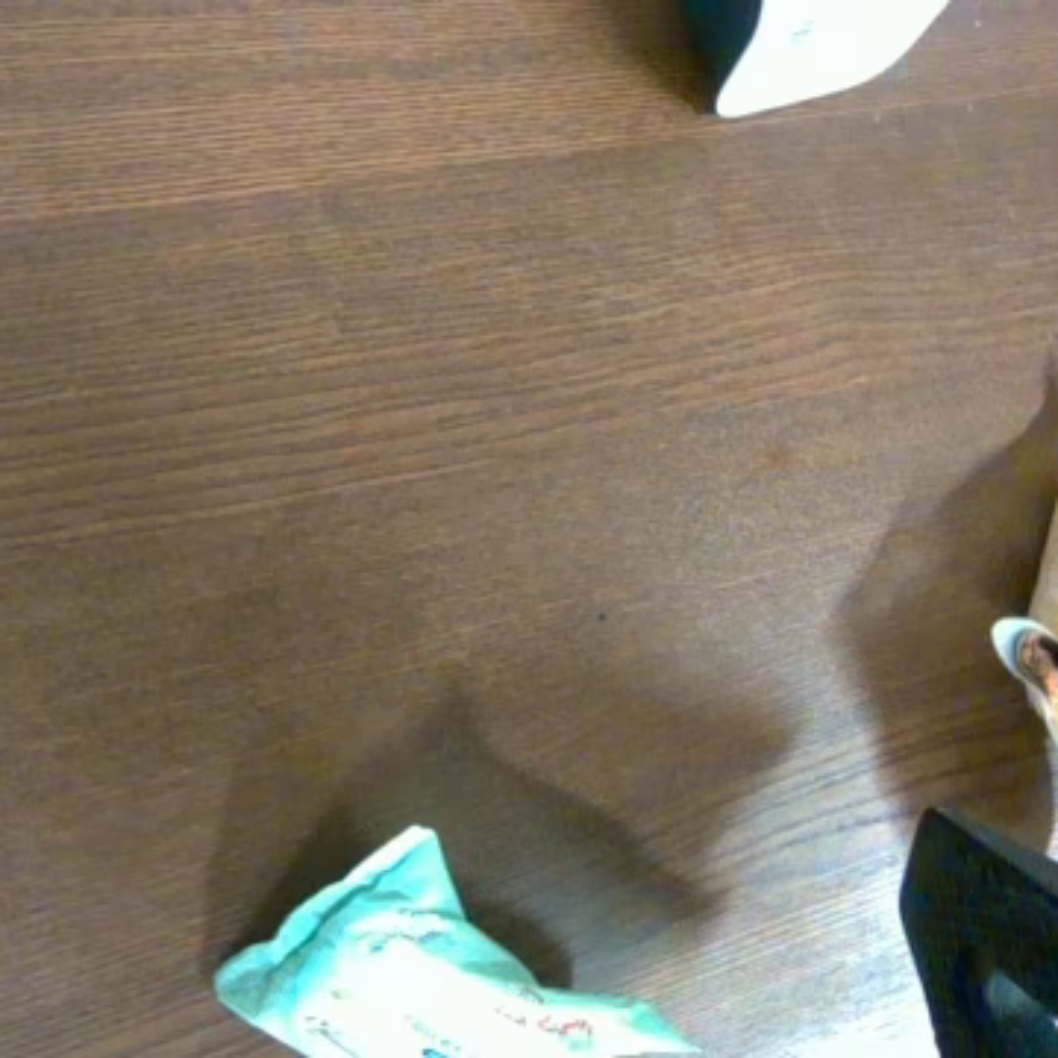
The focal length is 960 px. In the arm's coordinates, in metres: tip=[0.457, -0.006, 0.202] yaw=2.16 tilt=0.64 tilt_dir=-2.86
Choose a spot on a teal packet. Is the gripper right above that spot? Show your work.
Teal packet: at (383, 980)
Going straight down, the gripper lands at: (286, 734)
Gap right in the picture ≈ 0.026 m
Gap up in the picture ≈ -0.064 m
Picture right, in the arm's axes = (cos(yaw), sin(yaw)) = (cos(2.16), sin(2.16)) = (-0.556, 0.831)
Picture up, in the arm's axes = (-sin(yaw), cos(yaw)) = (-0.831, -0.556)
Move = gap right × picture right + gap up × picture up = 0.026 × (-0.556, 0.831) + (-0.064) × (-0.831, -0.556) = (0.039, 0.057) m
Goal = tip + move = (0.457, -0.006) + (0.039, 0.057) = (0.496, 0.051) m
Distance to move = √(0.039² + 0.057²) = 0.069 m
Lined up (within 0.02 m)? 0.069 ≥ 0.02, so no
